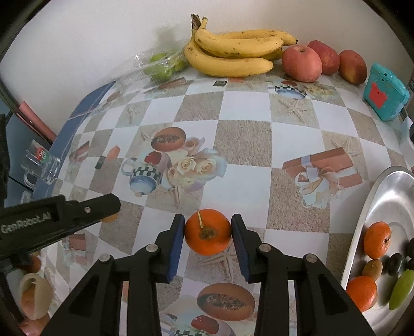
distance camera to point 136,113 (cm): 25.0
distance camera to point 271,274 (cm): 5.5
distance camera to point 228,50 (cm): 19.4
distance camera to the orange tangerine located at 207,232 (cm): 10.3
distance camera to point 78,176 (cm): 23.4
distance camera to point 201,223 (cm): 10.5
